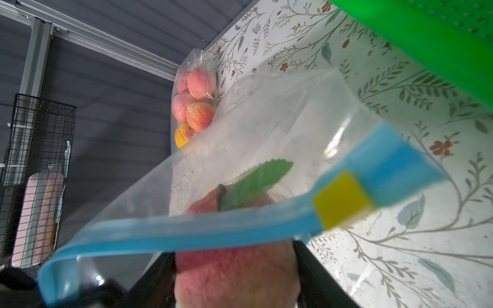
horizontal and vertical fingertip correction for the green basket near x=442, y=31 = Right by 109 mm / up by 100 mm.
the peach near x=201, y=111 L/R of the jaws = Left.
the peach near x=201, y=111 distance along gripper axis = 323 mm.
